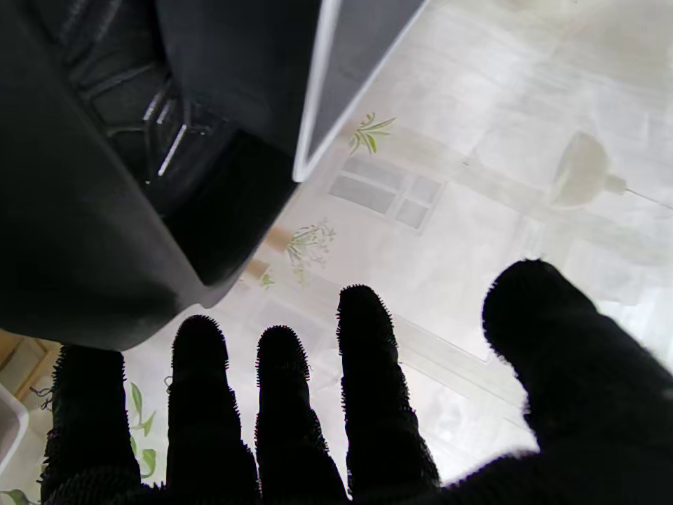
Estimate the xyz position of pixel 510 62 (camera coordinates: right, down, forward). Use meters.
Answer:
(0.285, -0.312, 0.663)

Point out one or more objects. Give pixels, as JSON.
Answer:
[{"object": "black tray", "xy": [55, 211]}]

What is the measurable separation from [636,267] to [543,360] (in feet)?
1.946

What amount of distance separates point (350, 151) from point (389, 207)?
0.113 meters

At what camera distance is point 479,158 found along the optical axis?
1.936 ft

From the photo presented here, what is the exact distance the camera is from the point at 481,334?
0.511 meters

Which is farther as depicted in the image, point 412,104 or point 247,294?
point 412,104

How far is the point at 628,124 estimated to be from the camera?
2.056 ft

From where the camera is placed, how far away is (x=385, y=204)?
1.843 ft

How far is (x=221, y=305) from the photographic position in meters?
0.547

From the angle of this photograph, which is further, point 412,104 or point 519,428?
point 412,104

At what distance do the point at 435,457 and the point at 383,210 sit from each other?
0.323 metres

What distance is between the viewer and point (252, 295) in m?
0.549

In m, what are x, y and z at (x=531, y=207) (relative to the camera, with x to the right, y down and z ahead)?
(0.271, -0.062, 0.566)

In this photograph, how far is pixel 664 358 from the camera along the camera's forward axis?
20.40 inches

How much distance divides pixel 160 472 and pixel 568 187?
26.81 inches

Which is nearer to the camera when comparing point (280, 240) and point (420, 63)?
point (280, 240)

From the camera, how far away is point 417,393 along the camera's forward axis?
487mm
